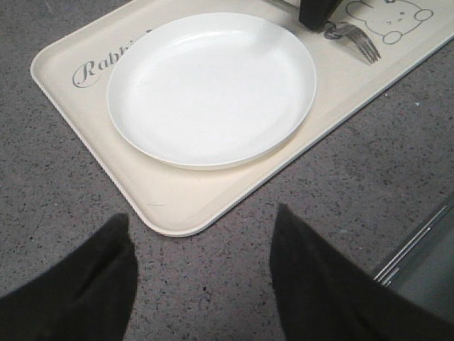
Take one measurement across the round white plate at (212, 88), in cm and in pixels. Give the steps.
Real size ≈ 18.0 cm
Opposite edges: (107, 90), (314, 90)
Apparent size = 314 − 107 = 207 px
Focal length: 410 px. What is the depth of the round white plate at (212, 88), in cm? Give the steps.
Depth = focal length × real size ÷ apparent size = 410 × 18.0 ÷ 207 = 35.7 cm
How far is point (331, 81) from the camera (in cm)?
36.8
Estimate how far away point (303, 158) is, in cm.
32.5
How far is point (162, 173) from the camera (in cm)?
33.2
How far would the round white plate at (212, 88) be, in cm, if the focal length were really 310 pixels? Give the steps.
Depth = focal length × real size ÷ apparent size = 310 × 18.0 ÷ 207 = 27.0 cm
